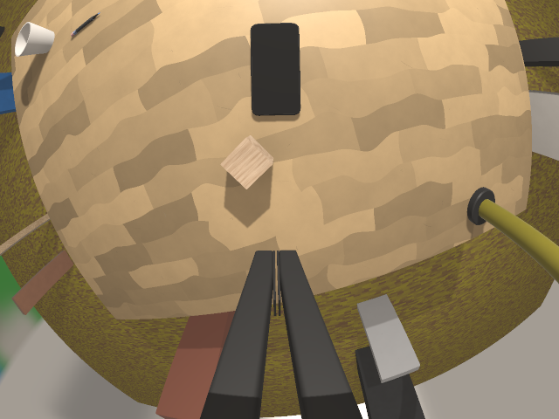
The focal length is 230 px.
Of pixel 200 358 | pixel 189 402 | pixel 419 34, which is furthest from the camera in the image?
pixel 200 358

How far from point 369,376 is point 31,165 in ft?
7.82

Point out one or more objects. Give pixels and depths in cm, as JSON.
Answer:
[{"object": "phone", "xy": [275, 69], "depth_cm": 29.4}, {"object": "cube", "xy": [247, 161], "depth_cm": 30.8}]

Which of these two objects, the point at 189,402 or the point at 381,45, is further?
the point at 189,402

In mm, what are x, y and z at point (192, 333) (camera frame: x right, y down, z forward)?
(-546, 782, 1201)

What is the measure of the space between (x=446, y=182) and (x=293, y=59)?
14.56 inches

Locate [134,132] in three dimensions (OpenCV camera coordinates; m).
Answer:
(-0.263, -0.140, 0.334)

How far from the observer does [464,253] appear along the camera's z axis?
4.385ft

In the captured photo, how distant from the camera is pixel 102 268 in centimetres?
46.1

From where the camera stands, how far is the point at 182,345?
3.682ft

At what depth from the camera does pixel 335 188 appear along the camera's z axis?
14.83 inches

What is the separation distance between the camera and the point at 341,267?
44.3 cm

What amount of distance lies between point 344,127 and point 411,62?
18.1 cm

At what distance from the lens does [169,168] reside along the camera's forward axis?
0.36m

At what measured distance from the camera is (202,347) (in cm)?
108.3

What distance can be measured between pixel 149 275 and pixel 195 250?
0.522 ft

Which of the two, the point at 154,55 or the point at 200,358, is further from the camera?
the point at 200,358

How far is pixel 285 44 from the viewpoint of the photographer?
0.913 ft
